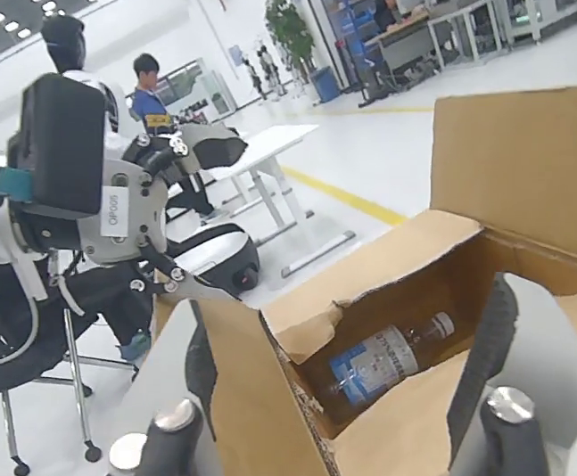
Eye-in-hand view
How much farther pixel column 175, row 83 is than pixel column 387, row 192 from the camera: 447 centimetres.
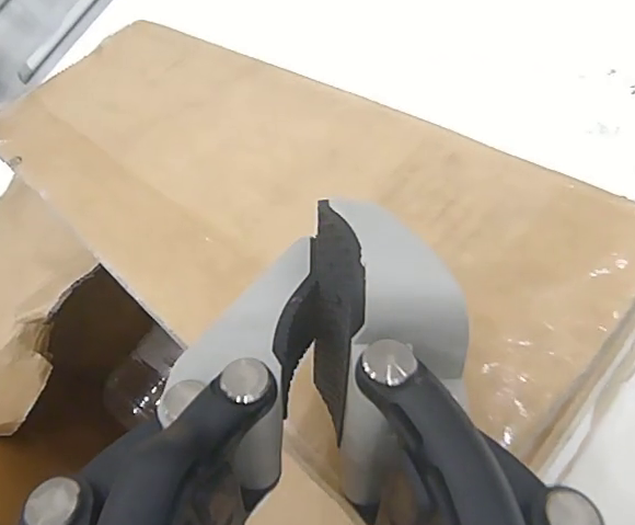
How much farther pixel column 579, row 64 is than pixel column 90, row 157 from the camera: 13 centimetres.
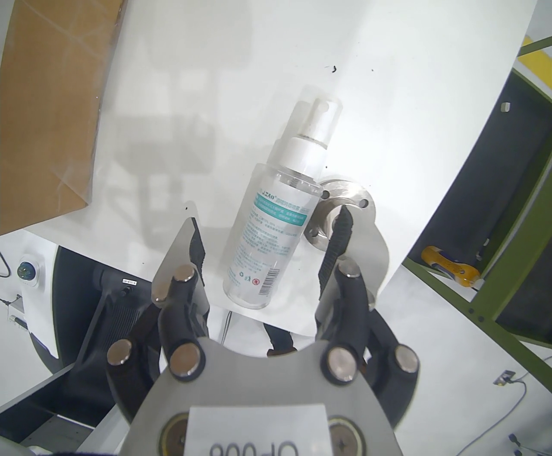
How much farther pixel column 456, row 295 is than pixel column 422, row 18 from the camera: 32 centimetres.
